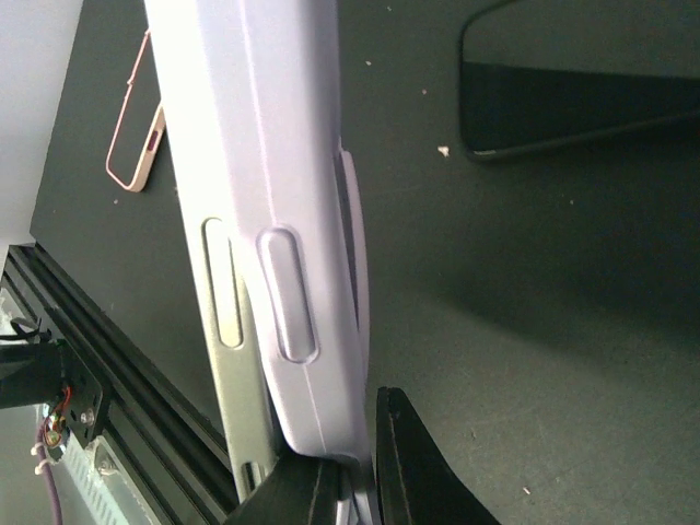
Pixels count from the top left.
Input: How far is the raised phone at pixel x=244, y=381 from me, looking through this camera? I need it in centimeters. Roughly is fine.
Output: Roughly 6 centimeters.
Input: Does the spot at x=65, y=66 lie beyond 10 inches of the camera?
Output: Yes
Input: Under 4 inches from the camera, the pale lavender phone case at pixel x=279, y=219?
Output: Yes
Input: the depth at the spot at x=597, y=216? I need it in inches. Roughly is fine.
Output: Roughly 7 inches from the viewpoint.
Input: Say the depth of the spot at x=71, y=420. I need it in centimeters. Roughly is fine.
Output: That's 43 centimeters.
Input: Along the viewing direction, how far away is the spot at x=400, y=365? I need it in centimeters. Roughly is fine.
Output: 22 centimeters or so.
